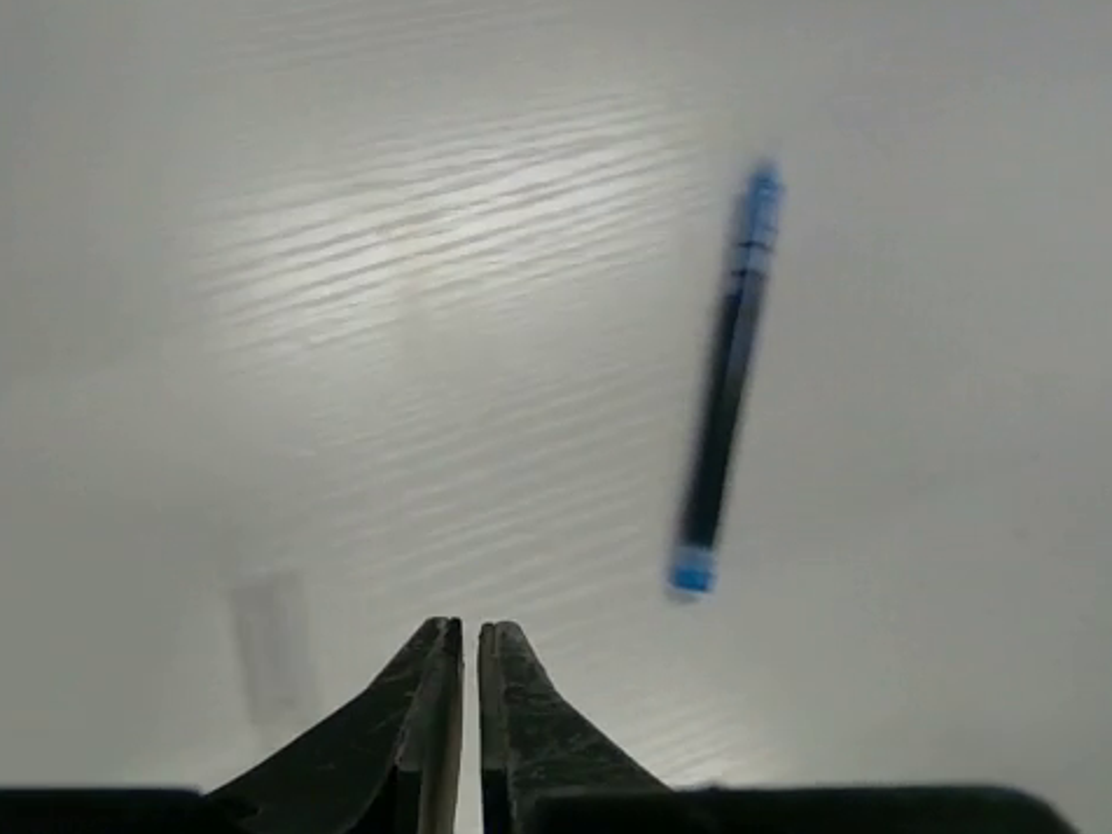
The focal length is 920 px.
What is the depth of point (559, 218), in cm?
23.3
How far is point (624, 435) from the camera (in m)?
0.236
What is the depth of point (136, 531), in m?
0.209
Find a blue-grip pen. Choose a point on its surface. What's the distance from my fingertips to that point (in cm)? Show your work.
Where the fingertips would meet: at (468, 636), depth: about 14.9 cm
Blue-grip pen: at (692, 571), depth: about 23.7 cm
Ahead = object depth - fingertip depth = 23.7 - 14.9 = 8.8 cm
Right of the fingertips: about 5.5 cm
Down from the fingertips: about -0.7 cm
Total distance = sqrt(ahead^2 + right^2 + down^2) = sqrt(8.8^2 + 5.5^2 + (-0.7)^2) = 10.4 cm
